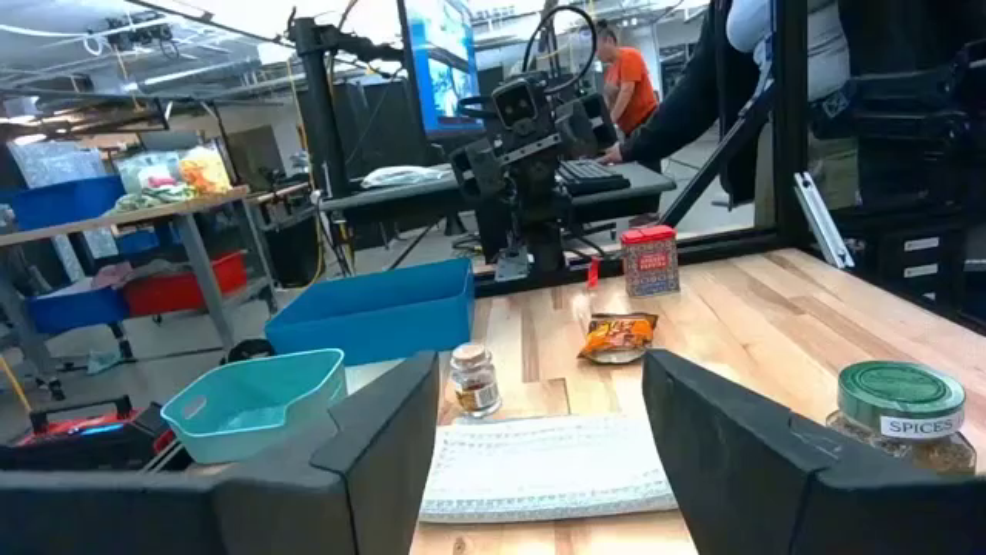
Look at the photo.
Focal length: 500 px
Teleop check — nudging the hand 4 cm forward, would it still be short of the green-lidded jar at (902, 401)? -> yes
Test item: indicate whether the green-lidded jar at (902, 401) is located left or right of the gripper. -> Looks like right.
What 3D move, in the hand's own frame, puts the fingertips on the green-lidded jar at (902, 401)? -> Move the gripper 16.4 cm to the right, 6.6 cm down and 8.7 cm forward.
